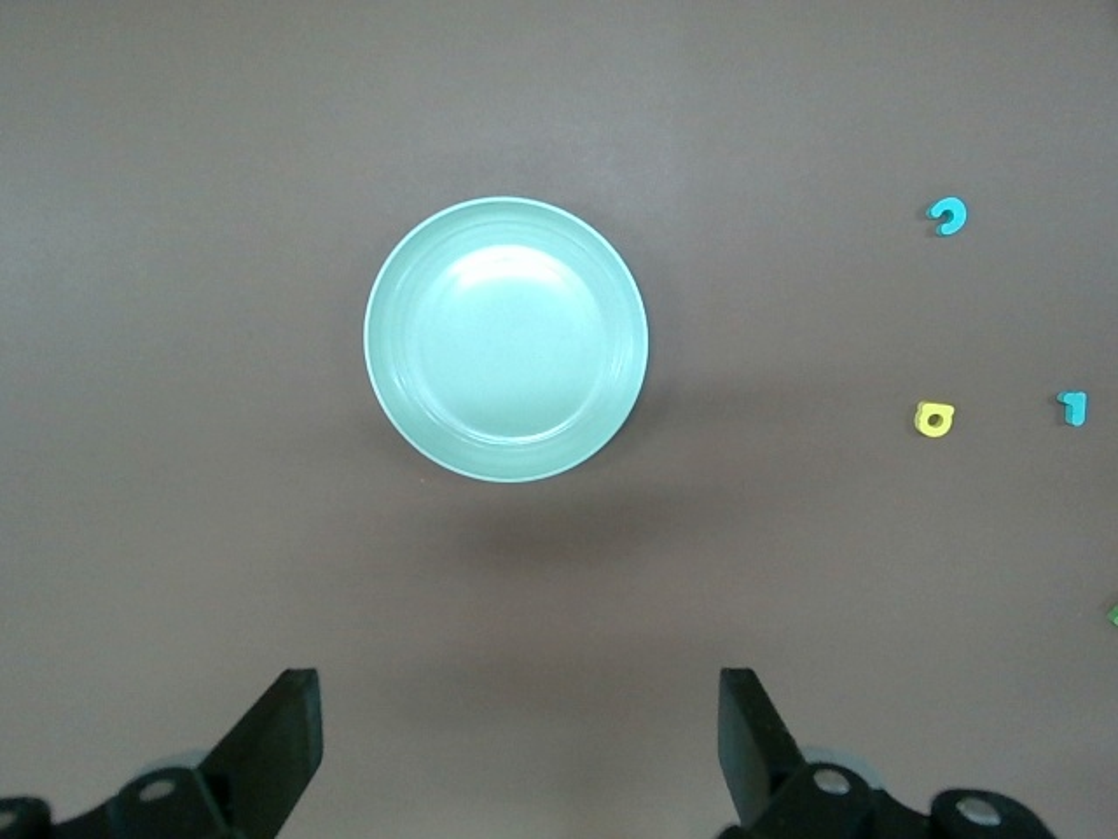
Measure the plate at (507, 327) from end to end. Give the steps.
True size ≈ 19.7 cm
Edge pixels: (506, 198), (506, 481)
Size in pixels = 481 - 198 = 283 px
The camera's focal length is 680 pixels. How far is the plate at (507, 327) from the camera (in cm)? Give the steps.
Distance = focal length × true size / size in pixels = 680 × 19.7 / 283 = 47.3 cm
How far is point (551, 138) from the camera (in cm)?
46.6
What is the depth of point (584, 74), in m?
0.46
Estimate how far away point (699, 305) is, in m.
0.49
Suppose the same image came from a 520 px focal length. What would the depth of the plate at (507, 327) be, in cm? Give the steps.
Distance = focal length × true size / size in pixels = 520 × 19.7 / 283 = 36.2 cm
